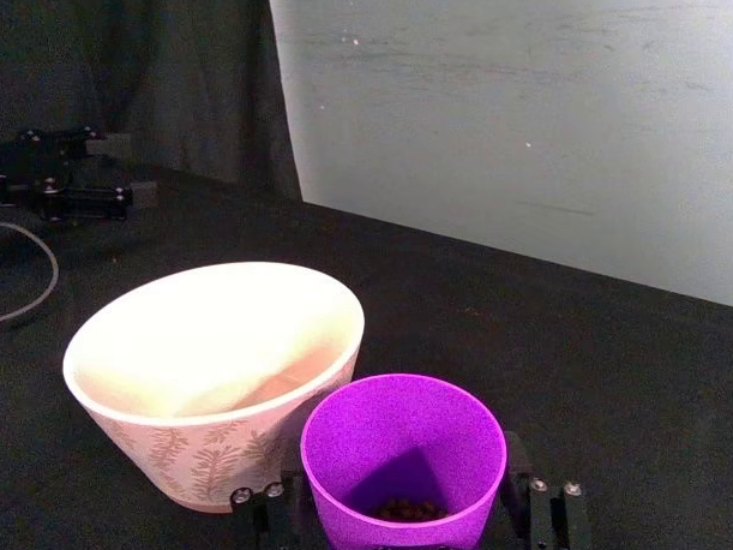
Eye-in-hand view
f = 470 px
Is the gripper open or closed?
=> Open, around the purple cup
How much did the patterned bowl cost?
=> I can't tell its price from the photo.
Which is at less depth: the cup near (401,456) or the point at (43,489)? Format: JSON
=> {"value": "cup near (401,456)"}
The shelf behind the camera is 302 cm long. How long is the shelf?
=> The shelf is 302 cm long.
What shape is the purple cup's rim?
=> The rim is round.
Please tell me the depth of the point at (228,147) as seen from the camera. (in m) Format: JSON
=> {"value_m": 0.899}
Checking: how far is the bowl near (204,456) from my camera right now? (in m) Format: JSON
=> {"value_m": 0.174}
